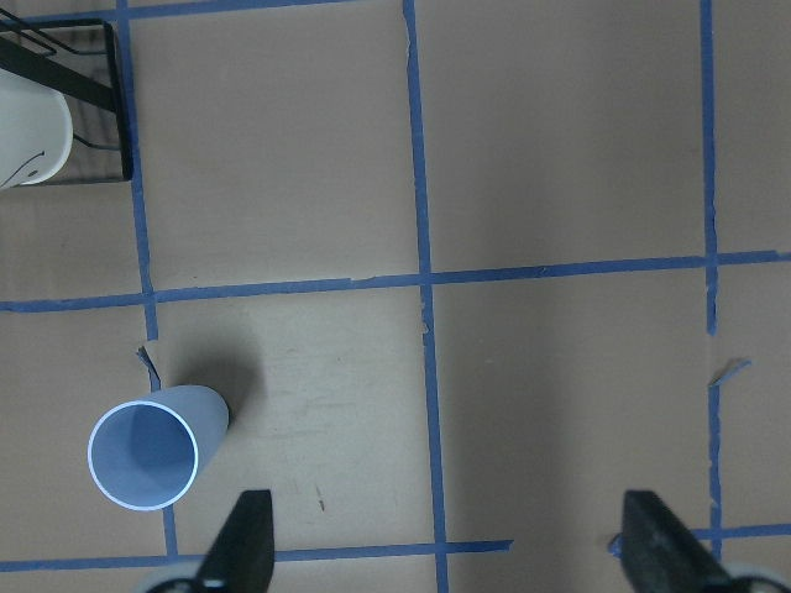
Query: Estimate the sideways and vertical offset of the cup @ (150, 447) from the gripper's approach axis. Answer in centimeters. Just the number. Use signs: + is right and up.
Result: (-21.8, -9.9)
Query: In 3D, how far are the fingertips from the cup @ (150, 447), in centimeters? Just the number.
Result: 38.2
